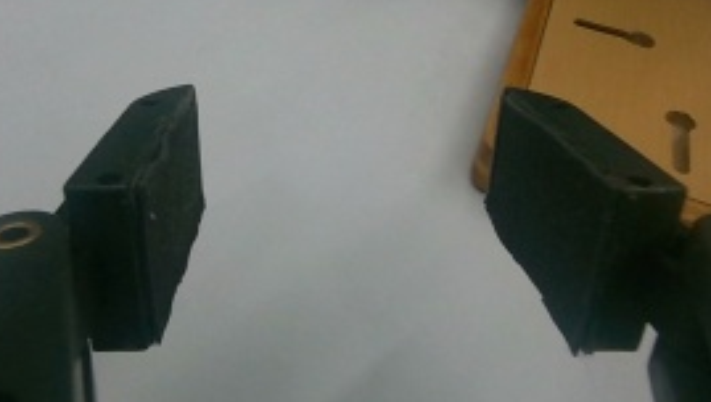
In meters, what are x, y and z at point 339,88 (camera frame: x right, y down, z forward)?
(-0.006, -0.044, 0.220)

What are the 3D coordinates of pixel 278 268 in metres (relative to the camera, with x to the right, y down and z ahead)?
(-0.023, 0.020, 0.169)

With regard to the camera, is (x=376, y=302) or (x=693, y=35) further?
(x=693, y=35)

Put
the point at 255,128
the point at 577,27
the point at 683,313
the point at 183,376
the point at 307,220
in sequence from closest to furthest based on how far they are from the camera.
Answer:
the point at 683,313, the point at 183,376, the point at 307,220, the point at 255,128, the point at 577,27

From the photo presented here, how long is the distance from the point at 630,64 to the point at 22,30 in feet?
0.786

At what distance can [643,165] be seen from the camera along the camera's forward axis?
0.273ft

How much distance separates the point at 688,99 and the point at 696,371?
0.167 m

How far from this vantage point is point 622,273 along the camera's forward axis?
82 millimetres

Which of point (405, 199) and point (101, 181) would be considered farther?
point (405, 199)

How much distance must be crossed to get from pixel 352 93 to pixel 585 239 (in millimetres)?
147

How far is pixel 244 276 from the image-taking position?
0.544ft

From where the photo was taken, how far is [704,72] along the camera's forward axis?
0.219 m

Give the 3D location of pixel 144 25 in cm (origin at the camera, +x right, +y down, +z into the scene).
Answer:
(-9.0, -7.4, 23.2)

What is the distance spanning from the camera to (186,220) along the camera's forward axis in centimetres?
9.7

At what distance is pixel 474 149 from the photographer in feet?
0.683

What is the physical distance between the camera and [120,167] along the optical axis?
3.05 inches

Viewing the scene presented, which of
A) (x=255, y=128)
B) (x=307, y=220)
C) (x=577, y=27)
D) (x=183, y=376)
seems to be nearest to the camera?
(x=183, y=376)

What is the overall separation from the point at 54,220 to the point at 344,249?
108 mm

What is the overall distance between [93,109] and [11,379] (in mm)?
167

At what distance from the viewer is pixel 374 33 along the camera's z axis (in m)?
0.245

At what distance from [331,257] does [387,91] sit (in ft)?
0.262

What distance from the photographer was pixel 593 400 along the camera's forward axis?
156 millimetres

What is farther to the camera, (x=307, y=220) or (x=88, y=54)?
(x=88, y=54)
